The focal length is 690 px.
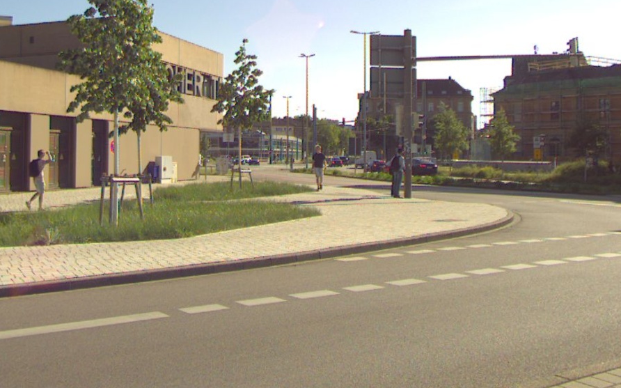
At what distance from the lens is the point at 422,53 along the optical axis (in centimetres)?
2719

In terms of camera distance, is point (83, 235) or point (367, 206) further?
point (367, 206)

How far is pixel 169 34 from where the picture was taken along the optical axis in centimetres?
3545

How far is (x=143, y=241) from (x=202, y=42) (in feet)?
101

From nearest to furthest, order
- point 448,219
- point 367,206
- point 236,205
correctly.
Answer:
point 448,219 → point 236,205 → point 367,206

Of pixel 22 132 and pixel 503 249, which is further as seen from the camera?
pixel 22 132

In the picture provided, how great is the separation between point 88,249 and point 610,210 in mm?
14317

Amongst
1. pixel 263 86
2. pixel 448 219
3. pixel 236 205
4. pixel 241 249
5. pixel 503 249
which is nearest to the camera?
pixel 241 249

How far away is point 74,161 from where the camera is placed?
1074 inches

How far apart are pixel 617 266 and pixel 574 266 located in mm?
502

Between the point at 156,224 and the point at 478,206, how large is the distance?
32.2 feet

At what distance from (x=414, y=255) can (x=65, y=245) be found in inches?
202

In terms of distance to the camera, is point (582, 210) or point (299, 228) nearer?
point (299, 228)

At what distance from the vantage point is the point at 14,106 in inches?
945

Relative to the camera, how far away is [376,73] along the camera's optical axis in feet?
88.7

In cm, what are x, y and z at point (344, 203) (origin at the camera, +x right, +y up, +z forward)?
(92, -24, 2021)

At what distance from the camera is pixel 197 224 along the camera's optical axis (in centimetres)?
1304

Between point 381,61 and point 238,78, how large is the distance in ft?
18.2

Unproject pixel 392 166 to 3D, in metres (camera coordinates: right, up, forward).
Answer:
(2.94, 1.04, 26.43)

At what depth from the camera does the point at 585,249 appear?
11.1 metres

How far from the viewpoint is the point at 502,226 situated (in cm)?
1475

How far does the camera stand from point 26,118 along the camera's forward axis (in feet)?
79.4

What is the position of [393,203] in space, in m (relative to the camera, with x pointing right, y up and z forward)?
(2.25, -0.24, 20.01)
